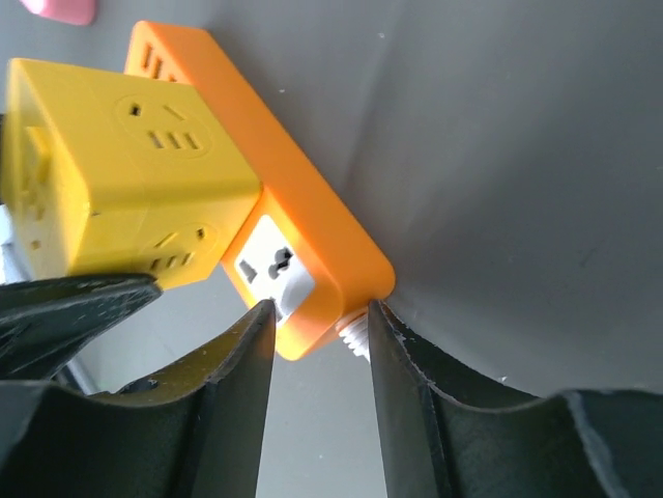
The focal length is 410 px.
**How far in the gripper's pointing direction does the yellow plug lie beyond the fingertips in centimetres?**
0.8 cm

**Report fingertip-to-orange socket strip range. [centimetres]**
1.9 cm

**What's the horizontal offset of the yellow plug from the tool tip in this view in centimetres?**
Left 5.4 cm

